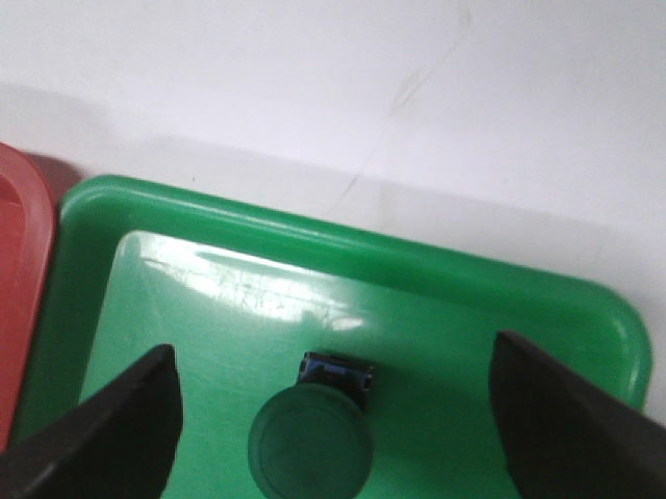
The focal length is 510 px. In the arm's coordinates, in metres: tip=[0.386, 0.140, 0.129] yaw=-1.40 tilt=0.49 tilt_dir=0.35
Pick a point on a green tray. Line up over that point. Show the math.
Green tray: at (248, 286)
Going straight down, the gripper lands at: (365, 340)
Error right in the image ≈ -0.052 m
Error up in the image ≈ 0.025 m
Image right, in the arm's axes = (cos(yaw), sin(yaw)) = (cos(-1.40), sin(-1.40)) = (0.170, -0.985)
Image up, in the arm's axes = (-sin(yaw), cos(yaw)) = (0.985, 0.170)
Move = error right · image right + error up · image up = -0.052 · (0.170, -0.985) + 0.025 · (0.985, 0.170) = (0.016, 0.055) m
Goal = tip + move = (0.386, 0.140) + (0.016, 0.055) = (0.402, 0.195) m
Distance to move = √(0.016² + 0.055²) = 0.057 m
Already lined up (within 0.02 m)? 0.057 ≥ 0.02, so no
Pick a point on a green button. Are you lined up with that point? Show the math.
Green button: at (310, 444)
Going straight down, the gripper lands at: (365, 340)
Error right in the image ≈ -0.013 m
Error up in the image ≈ -0.024 m
Image right, in the arm's axes = (cos(yaw), sin(yaw)) = (cos(-1.40), sin(-1.40)) = (0.170, -0.985)
Image up, in the arm's axes = (-sin(yaw), cos(yaw)) = (0.985, 0.170)
Move = error right · image right + error up · image up = -0.013 · (0.170, -0.985) + (-0.024) · (0.985, 0.170) = (-0.026, 0.009) m
Goal = tip + move = (0.386, 0.140) + (-0.026, 0.009) = (0.360, 0.149) m
Distance to move = √((-0.026)² + 0.009²) = 0.028 m
Lined up (within 0.02 m)? 0.028 ≥ 0.02, so no
